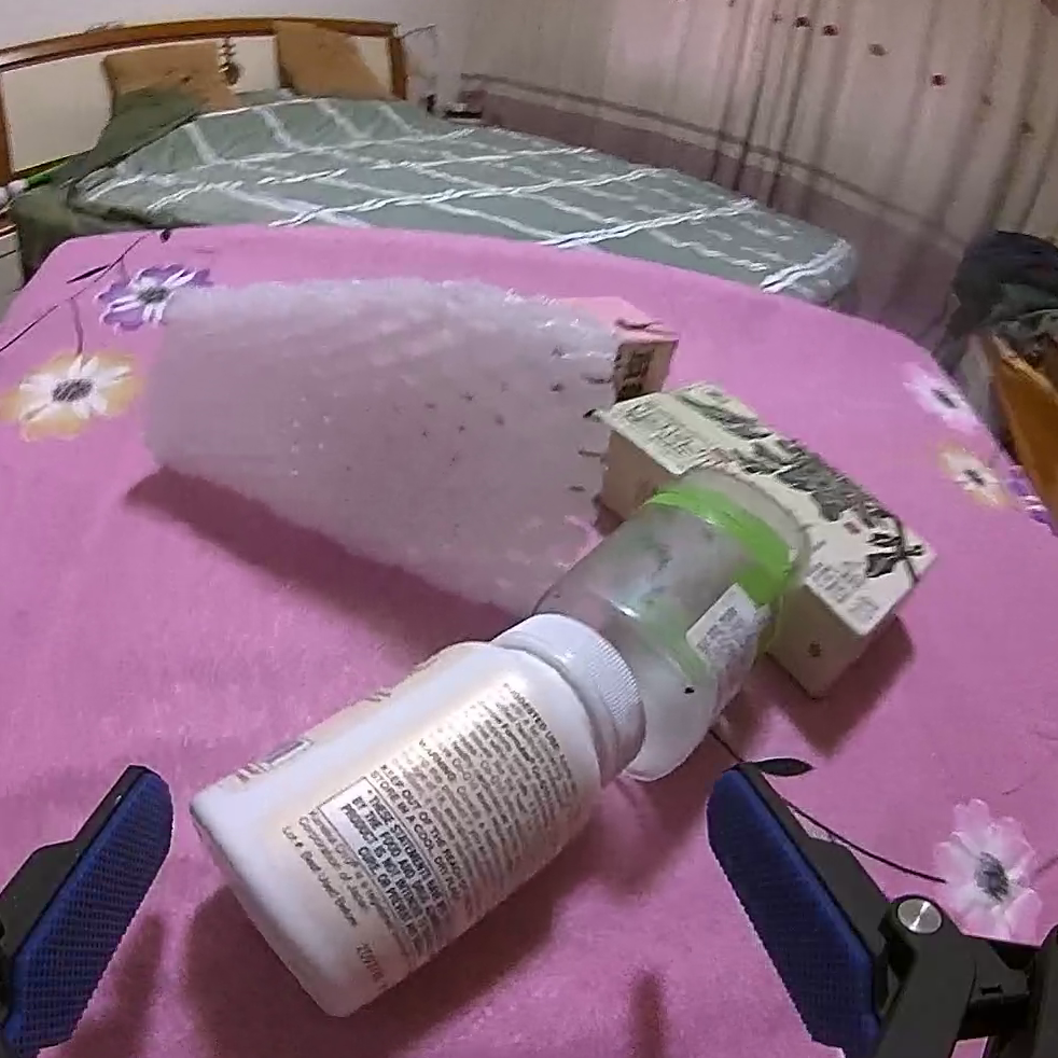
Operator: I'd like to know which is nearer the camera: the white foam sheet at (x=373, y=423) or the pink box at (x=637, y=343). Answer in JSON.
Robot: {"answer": "white foam sheet"}
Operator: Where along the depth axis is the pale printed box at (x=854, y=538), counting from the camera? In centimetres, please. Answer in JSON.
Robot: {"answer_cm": 17.8}
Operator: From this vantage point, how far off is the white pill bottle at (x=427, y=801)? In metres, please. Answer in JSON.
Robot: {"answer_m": 0.096}
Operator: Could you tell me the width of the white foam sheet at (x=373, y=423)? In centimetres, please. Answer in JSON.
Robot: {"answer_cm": 8.0}
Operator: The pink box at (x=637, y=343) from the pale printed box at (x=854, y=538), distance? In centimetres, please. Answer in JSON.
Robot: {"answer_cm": 10.1}
